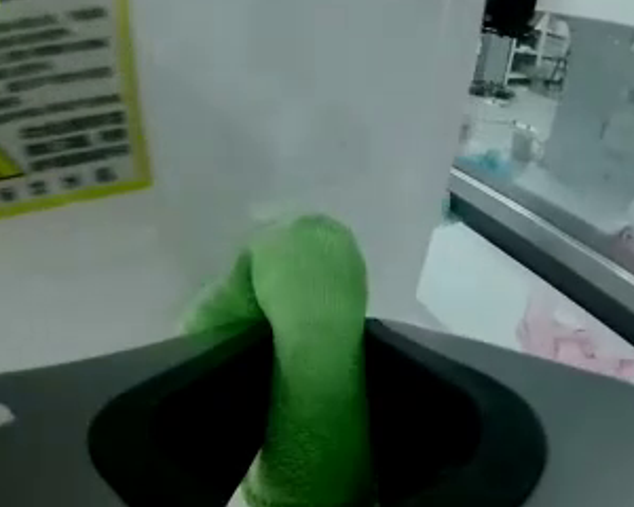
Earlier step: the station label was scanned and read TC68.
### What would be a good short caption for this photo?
Gripper pressing a green cloth to a white surface

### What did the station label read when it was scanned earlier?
TC68

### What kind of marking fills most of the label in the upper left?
rows of dark text

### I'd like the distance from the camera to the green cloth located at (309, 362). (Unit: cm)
Looking through the camera, the green cloth located at (309, 362) is about 9.4 centimeters away.

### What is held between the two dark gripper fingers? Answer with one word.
cloth

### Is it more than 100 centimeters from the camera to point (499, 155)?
no

